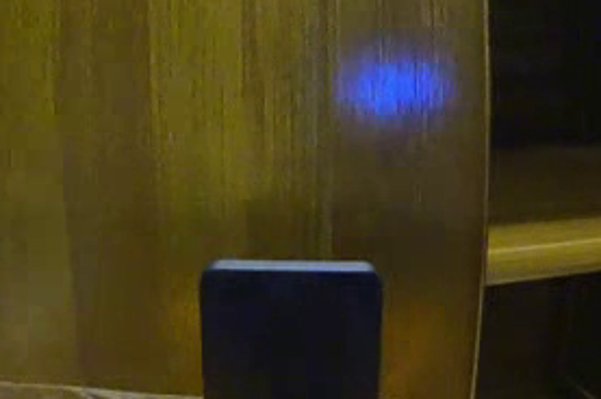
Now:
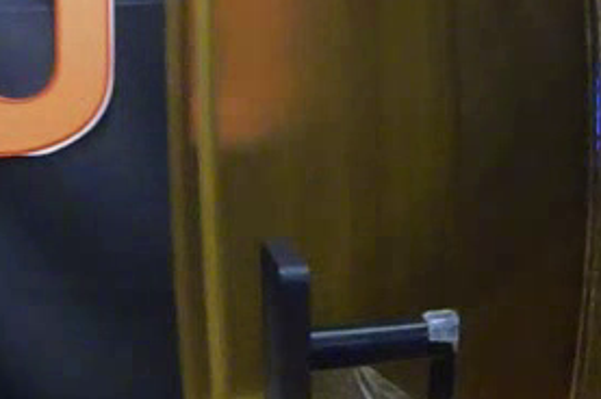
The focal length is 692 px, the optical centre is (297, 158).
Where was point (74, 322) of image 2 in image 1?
out of view
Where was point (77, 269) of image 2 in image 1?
out of view
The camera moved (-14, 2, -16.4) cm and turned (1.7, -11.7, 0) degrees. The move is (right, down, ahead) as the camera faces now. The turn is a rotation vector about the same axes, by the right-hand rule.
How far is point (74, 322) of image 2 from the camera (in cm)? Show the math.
Same point in image 1: out of view, so can't triangulate
Depth by eye ≈ 80.9 cm
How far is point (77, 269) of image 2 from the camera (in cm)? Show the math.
Same point in image 1: out of view, so can't triangulate
Depth by eye ≈ 80.4 cm
